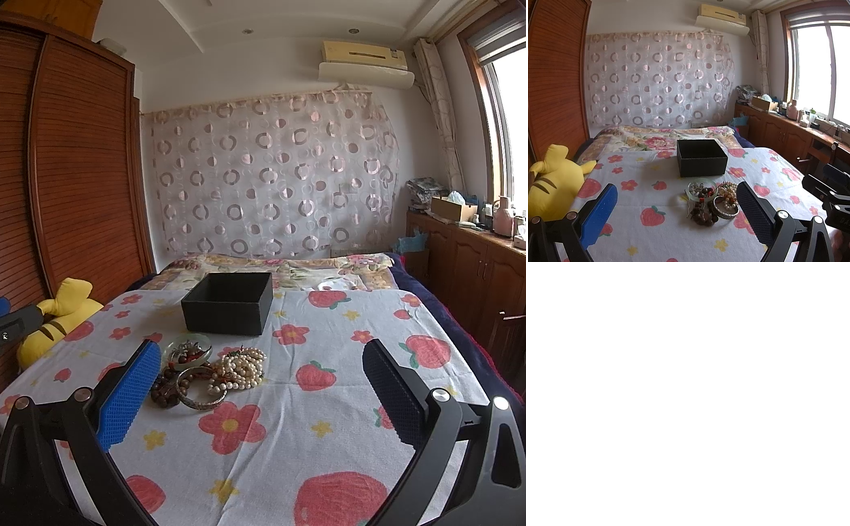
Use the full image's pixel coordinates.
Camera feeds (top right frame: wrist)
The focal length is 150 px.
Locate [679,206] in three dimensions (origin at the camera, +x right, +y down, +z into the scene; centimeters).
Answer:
(-1.7, 15.7, 28.1)

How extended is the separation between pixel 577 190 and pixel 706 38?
239.9cm

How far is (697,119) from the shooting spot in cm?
235.3

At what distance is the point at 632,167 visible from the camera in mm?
406

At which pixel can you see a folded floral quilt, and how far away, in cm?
(653,140), 128.3 cm

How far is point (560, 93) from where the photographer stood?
2.256 feet

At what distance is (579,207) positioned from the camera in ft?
0.734

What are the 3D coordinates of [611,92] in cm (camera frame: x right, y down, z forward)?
(-113.1, -58.8, 191.8)

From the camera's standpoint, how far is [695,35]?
192.8 cm

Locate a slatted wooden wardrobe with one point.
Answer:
[546,87]

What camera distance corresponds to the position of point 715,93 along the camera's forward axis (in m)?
2.265

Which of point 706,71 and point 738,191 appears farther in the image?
point 706,71

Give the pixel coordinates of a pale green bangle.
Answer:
[702, 187]

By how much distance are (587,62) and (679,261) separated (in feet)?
8.101

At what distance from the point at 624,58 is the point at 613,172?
199.1cm

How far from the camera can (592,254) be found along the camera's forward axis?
0.444ft

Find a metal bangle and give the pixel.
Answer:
(725,210)

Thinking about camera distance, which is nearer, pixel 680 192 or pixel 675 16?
pixel 680 192

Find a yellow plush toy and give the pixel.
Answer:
[555, 183]

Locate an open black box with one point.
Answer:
[701, 157]

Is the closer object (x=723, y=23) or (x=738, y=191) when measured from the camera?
(x=738, y=191)

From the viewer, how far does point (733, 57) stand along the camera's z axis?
216.9 cm

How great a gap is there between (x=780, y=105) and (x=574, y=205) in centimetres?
224.7
